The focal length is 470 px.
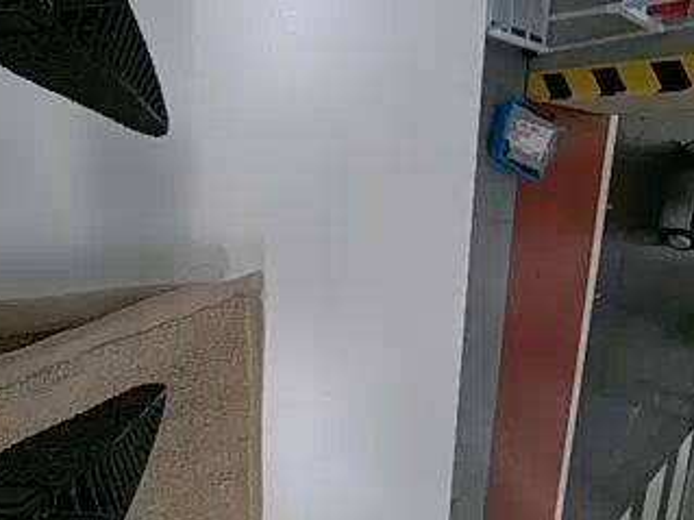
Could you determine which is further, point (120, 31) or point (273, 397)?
point (273, 397)

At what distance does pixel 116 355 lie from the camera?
20.5cm

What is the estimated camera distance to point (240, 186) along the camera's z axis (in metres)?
0.260

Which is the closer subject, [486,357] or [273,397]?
[273,397]

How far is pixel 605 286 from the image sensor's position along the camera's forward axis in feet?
9.133

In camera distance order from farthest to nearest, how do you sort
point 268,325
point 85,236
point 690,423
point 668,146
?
point 690,423 > point 668,146 > point 268,325 > point 85,236

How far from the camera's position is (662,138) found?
9.751 feet

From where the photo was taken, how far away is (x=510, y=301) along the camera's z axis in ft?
6.778

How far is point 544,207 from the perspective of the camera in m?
2.115

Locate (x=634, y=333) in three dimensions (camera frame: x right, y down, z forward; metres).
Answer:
(2.062, 0.531, 3.316)

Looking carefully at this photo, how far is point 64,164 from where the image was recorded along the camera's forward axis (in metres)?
0.207

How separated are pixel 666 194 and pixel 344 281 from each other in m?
3.716

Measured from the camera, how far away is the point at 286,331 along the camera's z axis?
0.298 metres

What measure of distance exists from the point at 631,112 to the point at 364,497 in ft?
7.705

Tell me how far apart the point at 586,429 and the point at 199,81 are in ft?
11.283

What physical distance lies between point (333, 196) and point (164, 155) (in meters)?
0.108

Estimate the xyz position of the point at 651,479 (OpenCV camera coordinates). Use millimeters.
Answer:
(2921, 2108, 4413)

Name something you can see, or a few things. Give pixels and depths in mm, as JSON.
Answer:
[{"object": "towel", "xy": [212, 401], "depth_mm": 248}]
